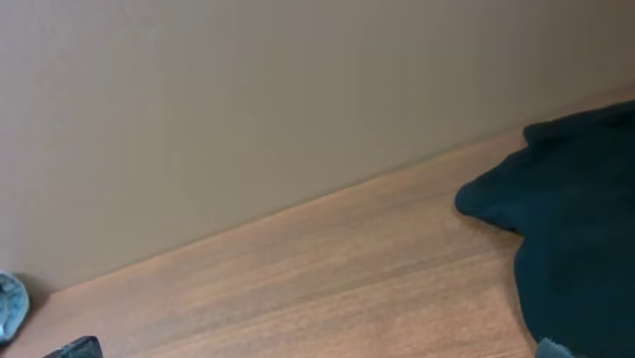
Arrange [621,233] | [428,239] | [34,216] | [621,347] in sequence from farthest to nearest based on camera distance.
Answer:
1. [34,216]
2. [428,239]
3. [621,233]
4. [621,347]

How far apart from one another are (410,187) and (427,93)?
12.1 cm

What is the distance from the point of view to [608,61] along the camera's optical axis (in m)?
0.54

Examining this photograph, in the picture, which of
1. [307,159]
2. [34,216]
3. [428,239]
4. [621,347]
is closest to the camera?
[621,347]

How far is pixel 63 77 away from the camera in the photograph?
1.888 feet

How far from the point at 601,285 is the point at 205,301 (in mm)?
400

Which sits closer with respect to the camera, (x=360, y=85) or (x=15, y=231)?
(x=360, y=85)

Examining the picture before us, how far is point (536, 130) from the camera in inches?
20.56

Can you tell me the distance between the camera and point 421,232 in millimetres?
459

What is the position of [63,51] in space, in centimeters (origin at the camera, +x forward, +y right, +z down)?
(56.1, -31.2, -15.7)

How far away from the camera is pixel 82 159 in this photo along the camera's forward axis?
0.63m

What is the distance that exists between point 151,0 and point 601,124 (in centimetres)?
52.4

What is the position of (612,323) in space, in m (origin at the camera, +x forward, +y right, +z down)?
(0.273, 0.188, 0.092)

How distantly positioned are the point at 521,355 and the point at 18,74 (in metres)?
0.64

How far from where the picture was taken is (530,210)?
1.256ft

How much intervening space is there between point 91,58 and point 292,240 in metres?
0.34

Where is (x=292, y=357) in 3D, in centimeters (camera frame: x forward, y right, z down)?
(37.3, -2.1, 15.2)

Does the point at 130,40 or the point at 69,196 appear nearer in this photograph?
the point at 130,40

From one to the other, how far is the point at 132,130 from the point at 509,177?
477 millimetres

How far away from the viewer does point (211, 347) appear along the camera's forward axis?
0.43 m

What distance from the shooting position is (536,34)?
1.733ft

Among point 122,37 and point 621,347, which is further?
point 122,37

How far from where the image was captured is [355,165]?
0.62 metres
